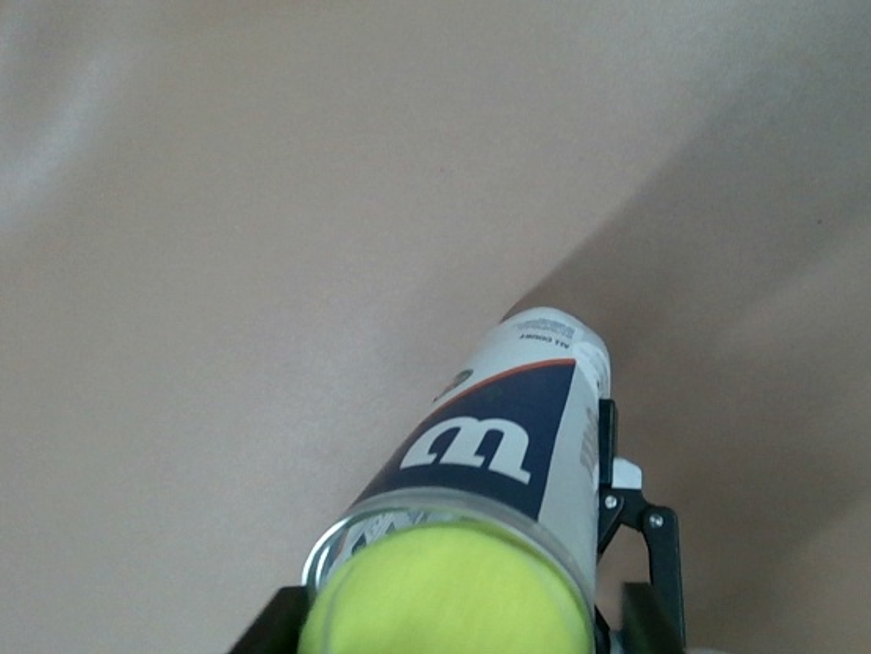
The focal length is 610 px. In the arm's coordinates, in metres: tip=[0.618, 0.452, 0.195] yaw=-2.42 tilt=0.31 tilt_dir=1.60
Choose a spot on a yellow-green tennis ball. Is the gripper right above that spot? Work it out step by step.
Yellow-green tennis ball: pixel (448, 645)
Where the gripper would land: (554, 366)
Gap right in the picture ≈ 0.008 m (measured parallel to the ground, though from here the point appears left of the landing spot)
Gap up in the picture ≈ 0.024 m (measured parallel to the ground, though from here the point appears below the landing spot)
Picture right, in the arm's axes = (cos(yaw), sin(yaw)) = (cos(-2.42), sin(-2.42)) = (-0.751, -0.661)
Picture up, in the arm's axes = (-sin(yaw), cos(yaw)) = (0.661, -0.751)
Move = gap right · picture right + gap up · picture up = 0.008 · (-0.751, -0.661) + 0.024 · (0.661, -0.751) = (0.010, -0.023) m
New position = tip + move = (0.618, 0.452) + (0.010, -0.023) = (0.628, 0.429) m
Distance to move = √(0.010² + (-0.023)²) = 0.025 m
Lined up (within 0.02 m)? 0.025 ≥ 0.02, so no
